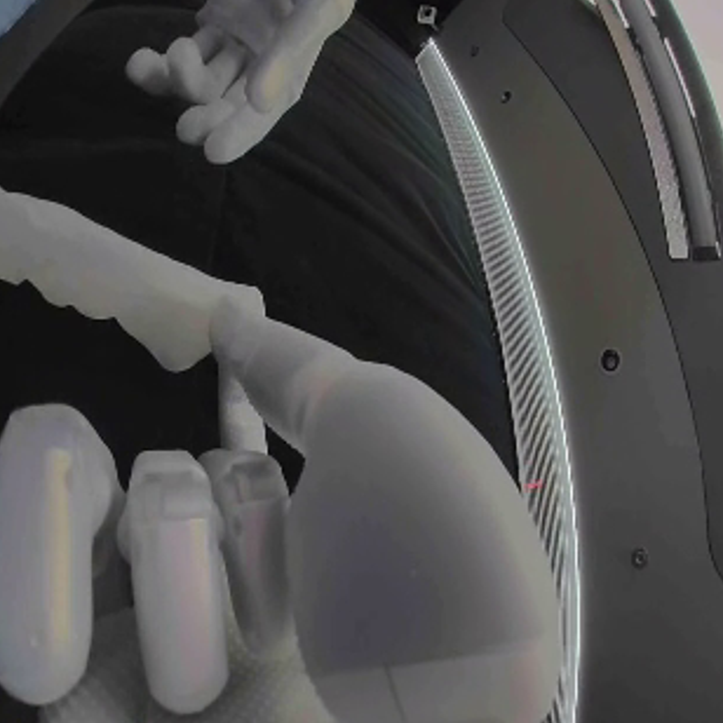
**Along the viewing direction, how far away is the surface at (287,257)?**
About 72.9 cm

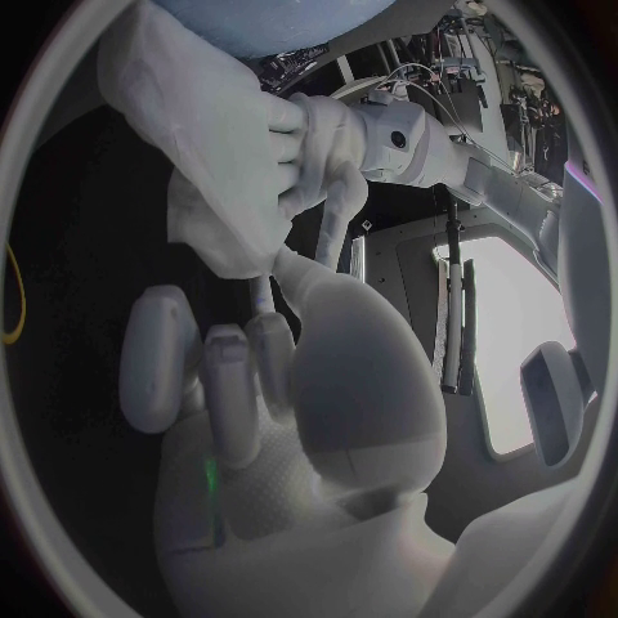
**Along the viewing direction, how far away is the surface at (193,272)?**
About 49.5 cm

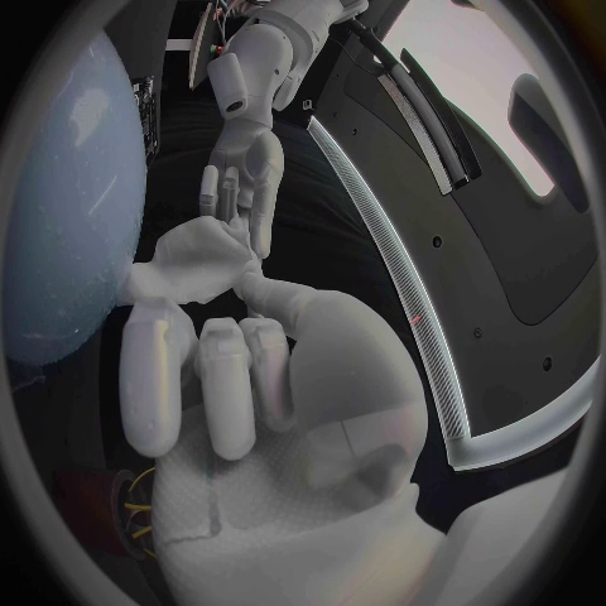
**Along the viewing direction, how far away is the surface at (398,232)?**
About 121.5 cm

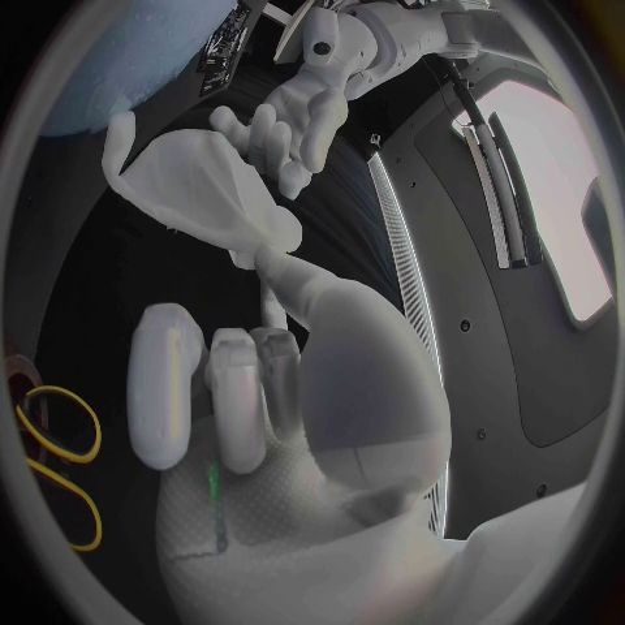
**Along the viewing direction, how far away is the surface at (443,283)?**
About 111.2 cm

